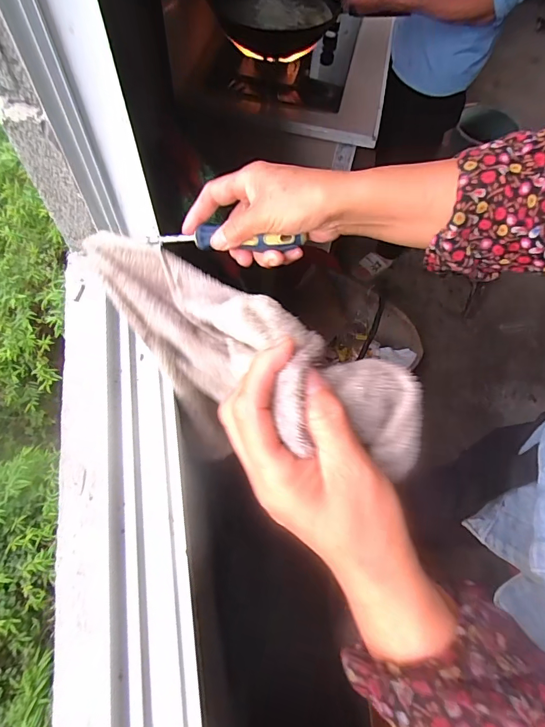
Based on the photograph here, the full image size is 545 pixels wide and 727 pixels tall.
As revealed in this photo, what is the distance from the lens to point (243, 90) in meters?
1.14

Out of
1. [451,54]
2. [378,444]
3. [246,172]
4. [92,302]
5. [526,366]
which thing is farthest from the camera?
[526,366]

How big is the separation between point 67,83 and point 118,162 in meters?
0.09

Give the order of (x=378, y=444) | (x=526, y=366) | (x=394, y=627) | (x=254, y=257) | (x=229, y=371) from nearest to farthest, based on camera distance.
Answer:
(x=394, y=627), (x=378, y=444), (x=229, y=371), (x=254, y=257), (x=526, y=366)

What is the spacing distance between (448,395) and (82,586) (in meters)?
1.58

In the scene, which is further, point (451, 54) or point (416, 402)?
point (451, 54)

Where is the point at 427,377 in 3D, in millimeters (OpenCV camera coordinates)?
(642, 60, 1698)

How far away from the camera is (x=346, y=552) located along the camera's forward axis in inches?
7.96

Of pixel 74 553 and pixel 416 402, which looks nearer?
pixel 416 402

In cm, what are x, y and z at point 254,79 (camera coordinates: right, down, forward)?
(-4.8, -77.9, 112.7)

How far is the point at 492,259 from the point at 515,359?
153.8cm

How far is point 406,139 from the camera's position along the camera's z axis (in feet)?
4.06

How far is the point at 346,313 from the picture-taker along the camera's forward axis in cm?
155.9

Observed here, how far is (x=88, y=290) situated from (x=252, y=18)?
981 mm

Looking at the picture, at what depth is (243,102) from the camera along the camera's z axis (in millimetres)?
1141

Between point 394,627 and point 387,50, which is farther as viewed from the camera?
point 387,50

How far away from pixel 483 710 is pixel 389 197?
1.017 feet

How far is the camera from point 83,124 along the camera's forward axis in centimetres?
41.3

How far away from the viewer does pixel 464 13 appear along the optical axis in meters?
0.86

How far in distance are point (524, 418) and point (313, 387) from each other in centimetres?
173.4

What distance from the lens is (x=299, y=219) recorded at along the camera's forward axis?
1.054 ft

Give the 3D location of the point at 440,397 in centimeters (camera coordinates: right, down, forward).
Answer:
(69.5, 14.2, 170.0)

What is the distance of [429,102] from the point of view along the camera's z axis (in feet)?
3.83
